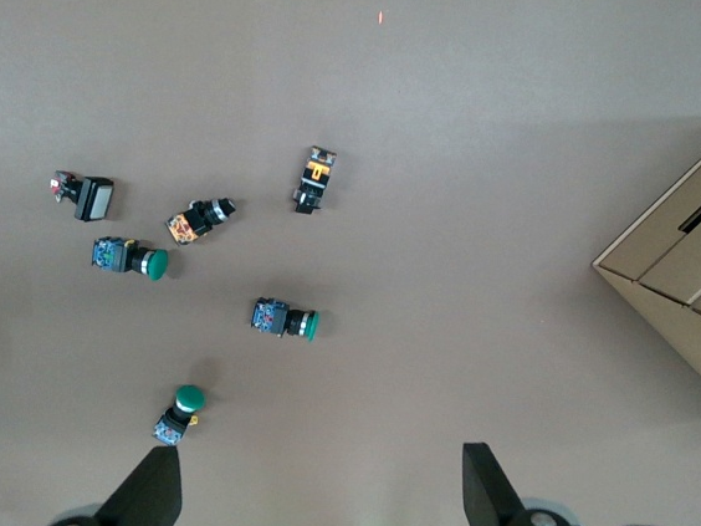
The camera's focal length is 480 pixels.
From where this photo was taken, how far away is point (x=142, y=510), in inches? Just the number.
4.7
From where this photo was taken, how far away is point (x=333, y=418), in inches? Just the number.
25.5
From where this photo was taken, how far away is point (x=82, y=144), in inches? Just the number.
22.1
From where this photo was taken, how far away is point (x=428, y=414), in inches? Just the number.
25.5
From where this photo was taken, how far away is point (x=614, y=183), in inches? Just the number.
22.7
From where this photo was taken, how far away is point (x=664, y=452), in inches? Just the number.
26.2
